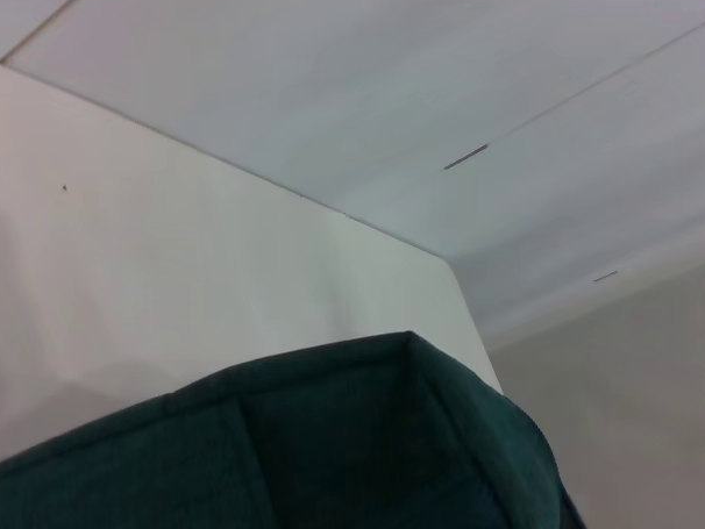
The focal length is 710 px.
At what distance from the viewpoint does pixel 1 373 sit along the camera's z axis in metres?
0.288

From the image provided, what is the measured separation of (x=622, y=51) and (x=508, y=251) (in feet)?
1.397

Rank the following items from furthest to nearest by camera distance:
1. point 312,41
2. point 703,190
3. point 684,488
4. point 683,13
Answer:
point 684,488, point 703,190, point 683,13, point 312,41

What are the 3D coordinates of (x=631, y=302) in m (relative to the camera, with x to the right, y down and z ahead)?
(0.576, 0.080, 1.491)

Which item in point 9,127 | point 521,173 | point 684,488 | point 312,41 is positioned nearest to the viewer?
point 9,127

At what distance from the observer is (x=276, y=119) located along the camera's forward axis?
496mm

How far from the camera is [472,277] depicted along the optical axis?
40.27 inches

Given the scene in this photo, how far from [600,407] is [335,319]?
111.1 cm

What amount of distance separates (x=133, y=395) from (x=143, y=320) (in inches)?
1.83

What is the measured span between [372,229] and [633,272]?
752 mm

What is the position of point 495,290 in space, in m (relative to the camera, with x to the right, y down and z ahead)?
(0.225, 0.041, 1.124)

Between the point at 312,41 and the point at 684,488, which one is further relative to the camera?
the point at 684,488

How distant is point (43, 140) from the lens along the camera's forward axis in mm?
372

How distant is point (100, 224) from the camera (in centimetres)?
38.0

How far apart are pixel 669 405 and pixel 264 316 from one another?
1.240 metres

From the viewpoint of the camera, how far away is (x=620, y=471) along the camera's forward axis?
4.919 feet

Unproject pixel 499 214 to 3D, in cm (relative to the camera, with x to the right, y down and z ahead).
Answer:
(16.7, -5.7, 81.2)

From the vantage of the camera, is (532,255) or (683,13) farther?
(532,255)

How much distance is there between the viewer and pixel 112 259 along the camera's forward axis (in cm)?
37.6

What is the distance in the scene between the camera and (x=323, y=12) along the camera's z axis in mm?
410

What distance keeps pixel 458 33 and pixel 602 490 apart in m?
1.302

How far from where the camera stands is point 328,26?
422mm

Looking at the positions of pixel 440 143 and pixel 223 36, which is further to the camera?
pixel 440 143
